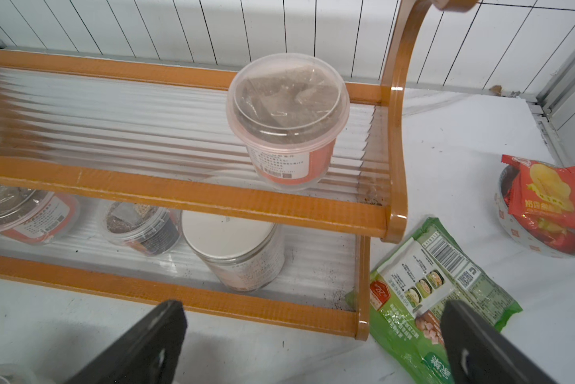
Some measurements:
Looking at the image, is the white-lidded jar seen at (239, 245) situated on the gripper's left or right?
left
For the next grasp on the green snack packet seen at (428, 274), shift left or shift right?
right
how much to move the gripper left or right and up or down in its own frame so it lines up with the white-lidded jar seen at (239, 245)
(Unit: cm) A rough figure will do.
left: 6 cm, down: 6 cm
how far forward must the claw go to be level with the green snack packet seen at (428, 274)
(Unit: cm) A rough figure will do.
around 16 cm
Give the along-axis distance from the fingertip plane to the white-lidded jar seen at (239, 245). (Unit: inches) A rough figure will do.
around 4 in
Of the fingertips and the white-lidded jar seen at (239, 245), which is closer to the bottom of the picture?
the fingertips
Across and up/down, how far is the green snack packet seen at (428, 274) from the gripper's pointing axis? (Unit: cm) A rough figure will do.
right: 13 cm, down: 16 cm
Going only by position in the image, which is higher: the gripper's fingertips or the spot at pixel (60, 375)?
the gripper's fingertips
